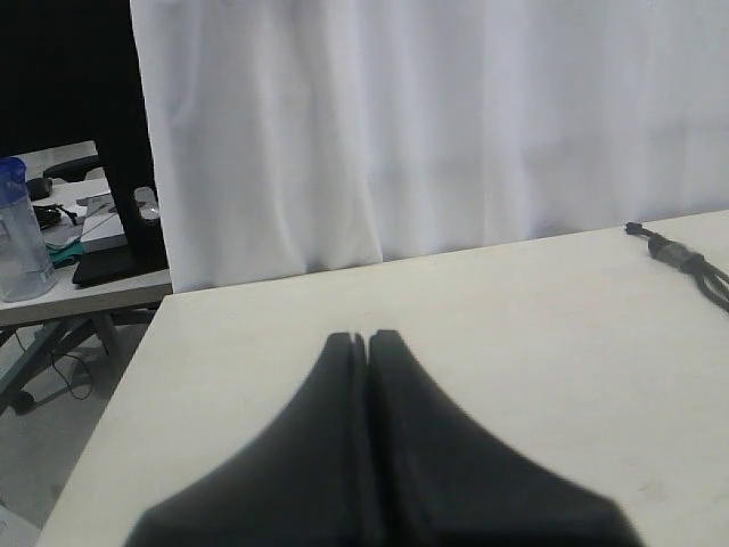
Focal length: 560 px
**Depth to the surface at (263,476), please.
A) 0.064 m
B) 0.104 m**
A

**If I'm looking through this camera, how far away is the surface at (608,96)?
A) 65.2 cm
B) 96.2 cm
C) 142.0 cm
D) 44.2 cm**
A

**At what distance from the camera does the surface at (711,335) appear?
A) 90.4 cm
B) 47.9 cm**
B

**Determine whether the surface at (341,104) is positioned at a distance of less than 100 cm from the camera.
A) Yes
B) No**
A

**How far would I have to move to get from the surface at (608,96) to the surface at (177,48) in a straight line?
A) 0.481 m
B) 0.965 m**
A

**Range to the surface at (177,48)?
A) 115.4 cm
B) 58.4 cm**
B

